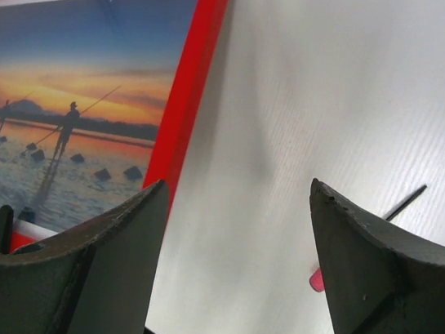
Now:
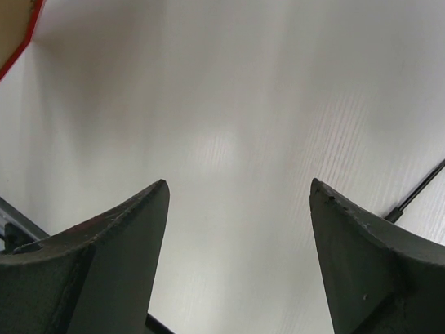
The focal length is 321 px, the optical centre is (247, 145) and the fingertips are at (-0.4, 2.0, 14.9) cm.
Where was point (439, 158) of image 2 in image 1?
[415, 188]
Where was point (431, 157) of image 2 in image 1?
[408, 186]
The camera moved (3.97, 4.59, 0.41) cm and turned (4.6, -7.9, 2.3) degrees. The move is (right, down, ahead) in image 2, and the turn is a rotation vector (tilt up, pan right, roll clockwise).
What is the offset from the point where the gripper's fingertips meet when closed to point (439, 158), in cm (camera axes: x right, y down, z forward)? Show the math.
In image 1: (415, 188)
Lens distortion: small
With the camera's turn undone = (415, 188) rotated by (-4.6, 7.9, -2.3) degrees = (482, 211)
Parallax in y = 211 - 158 = 53 px
Pixels from centre = 211 - 145 = 66 px
Depth = (focal length × move down - pixels from centre × move ahead) / parallax = (321 × 4.59 - 66 × 0.41) / 53 = (1473.39 - 27.06) / 53 = 1446.33 / 53 = 27.3 cm
Right of the camera ≈ 16.6 cm
Down from the camera ≈ 1.1 cm
Offset = (right, down, depth) - fingertips = (16.6, 1.1, 27.3) - (-0.4, 2.0, 14.9) = (17.0, -0.9, 12.4) cm
Between the fingers? no
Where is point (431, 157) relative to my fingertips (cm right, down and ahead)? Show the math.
In image 1: (408, 186)
Lens distortion: small
With the camera's turn undone = (408, 186) rotated by (-4.6, 7.9, -2.3) degrees = (473, 209)
Parallax in y = 209 - 157 = 52 px
Pixels from centre = 209 - 145 = 64 px
Depth = (focal length × move down - pixels from centre × move ahead) / parallax = (321 × 4.59 - 64 × 0.41) / 52 = (1473.39 - 26.24) / 52 = 1447.15 / 52 = 27.8 cm
Right of the camera ≈ 16.2 cm
Down from the camera ≈ 1.0 cm
Offset = (right, down, depth) - fingertips = (16.2, 1.0, 27.8) - (-0.4, 2.0, 14.9) = (16.6, -1.0, 12.9) cm
Between the fingers? no
